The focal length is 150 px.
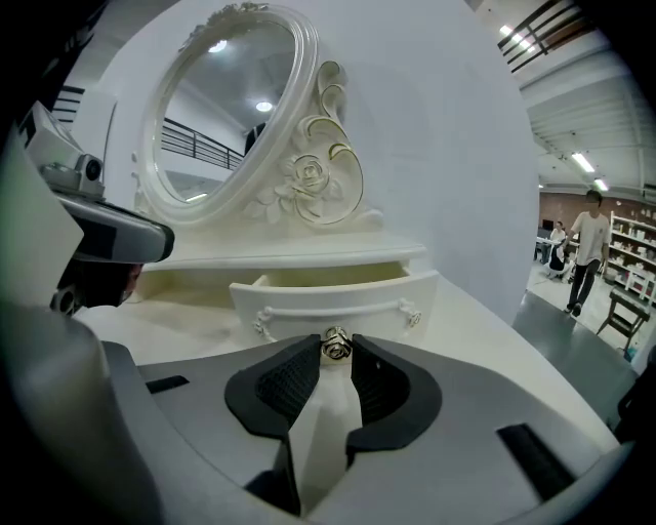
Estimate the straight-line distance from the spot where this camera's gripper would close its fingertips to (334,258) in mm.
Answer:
59

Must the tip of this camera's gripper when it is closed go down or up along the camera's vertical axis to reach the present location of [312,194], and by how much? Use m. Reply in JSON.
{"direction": "up", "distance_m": 0.156}

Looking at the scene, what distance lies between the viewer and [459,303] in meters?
0.193

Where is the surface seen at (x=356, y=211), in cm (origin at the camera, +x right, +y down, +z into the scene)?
(4.0, -7.8, 23.9)

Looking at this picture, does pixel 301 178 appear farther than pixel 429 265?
No

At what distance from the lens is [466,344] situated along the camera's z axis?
0.126 metres

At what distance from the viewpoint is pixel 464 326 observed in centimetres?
14.9

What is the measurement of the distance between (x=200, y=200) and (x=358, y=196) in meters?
0.301

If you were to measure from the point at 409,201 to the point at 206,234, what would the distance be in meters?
0.401

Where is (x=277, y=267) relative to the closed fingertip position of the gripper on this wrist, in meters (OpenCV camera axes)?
(-0.041, -0.047, 0.027)

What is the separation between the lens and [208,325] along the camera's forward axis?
18.8 cm

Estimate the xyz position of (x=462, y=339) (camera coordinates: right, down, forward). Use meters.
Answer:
(0.149, 0.090, 0.133)

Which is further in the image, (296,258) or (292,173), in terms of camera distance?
(292,173)

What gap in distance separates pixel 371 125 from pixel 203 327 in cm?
41.7

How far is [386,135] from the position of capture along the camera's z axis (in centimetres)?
21.1

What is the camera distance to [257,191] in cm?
24.3

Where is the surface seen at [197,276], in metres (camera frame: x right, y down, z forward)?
(-0.268, 0.031, 0.252)

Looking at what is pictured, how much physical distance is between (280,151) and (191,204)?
0.216 meters

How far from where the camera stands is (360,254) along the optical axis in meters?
0.128

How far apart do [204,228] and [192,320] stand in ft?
0.588

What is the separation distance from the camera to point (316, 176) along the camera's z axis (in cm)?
21.4

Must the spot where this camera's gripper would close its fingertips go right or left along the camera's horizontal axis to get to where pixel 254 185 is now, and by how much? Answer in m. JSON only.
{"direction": "left", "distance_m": 0.124}

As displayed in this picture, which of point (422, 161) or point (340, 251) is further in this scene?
point (422, 161)

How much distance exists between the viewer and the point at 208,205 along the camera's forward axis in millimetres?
240

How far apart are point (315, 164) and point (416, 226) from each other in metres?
0.207
